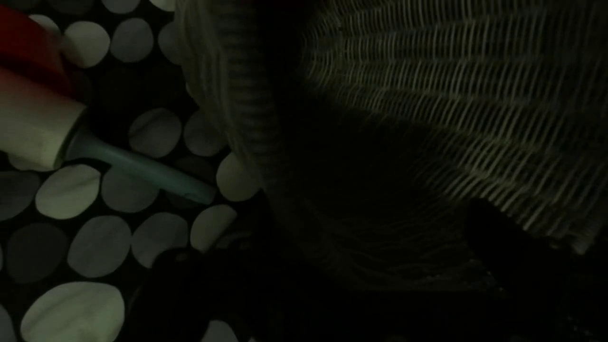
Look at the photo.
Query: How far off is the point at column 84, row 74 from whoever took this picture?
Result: It's about 31.9 cm away.
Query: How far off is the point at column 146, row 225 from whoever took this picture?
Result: It's about 33.3 cm away.
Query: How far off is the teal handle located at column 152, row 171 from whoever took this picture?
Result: It's about 32.3 cm away.
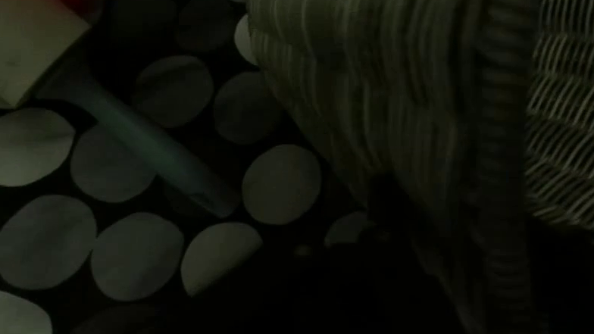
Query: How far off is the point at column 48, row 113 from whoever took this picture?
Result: It's about 33.1 cm away.
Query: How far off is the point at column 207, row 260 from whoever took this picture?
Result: It's about 35.1 cm away.
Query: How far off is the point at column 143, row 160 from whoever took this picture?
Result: It's about 34.1 cm away.
